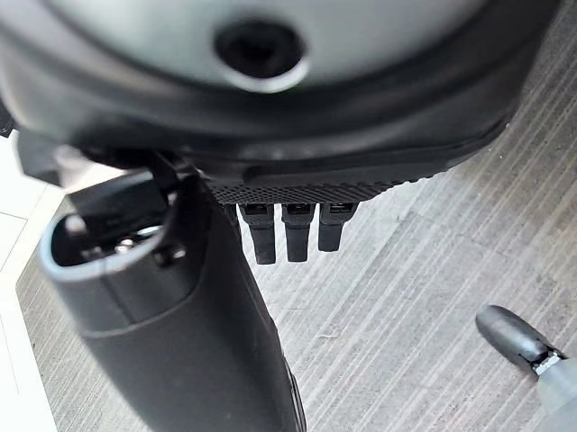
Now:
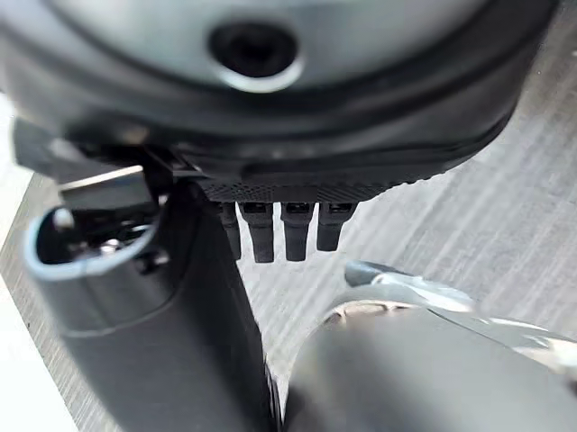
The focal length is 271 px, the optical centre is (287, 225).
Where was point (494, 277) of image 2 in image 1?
[432, 318]
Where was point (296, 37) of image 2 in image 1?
on the gripper
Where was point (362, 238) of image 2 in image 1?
[320, 275]
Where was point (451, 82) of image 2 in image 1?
on the gripper
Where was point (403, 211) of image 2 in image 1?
[355, 253]
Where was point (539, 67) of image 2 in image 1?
hidden
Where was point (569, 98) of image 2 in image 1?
[495, 162]
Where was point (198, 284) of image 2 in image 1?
on the gripper
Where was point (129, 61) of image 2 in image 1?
on the gripper
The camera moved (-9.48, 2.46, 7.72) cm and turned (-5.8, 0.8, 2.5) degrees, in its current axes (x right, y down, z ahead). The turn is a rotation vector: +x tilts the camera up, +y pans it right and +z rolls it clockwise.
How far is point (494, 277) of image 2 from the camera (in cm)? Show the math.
Match in image 1: (432, 318)
Lens distortion: small
Corrected for the turn = (432, 318) rotated by (5.8, -0.8, -2.5) degrees = (426, 282)
Shift in x = 426 - 494 = -68 px
Pixels from centre = 426 - 287 = 139 px
Depth = (focal length * move right - pixels from centre * move ahead) / shift = (271 * (-9.48) - 139 * 7.72) / (-68) = (-2569.08 - 1073.08) / (-68) = -3642.16 / (-68) = 53.6 cm
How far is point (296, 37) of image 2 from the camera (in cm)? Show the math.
Match in image 1: it moves with the camera, so can't triangulate
Estimated depth ~ 4.2 cm
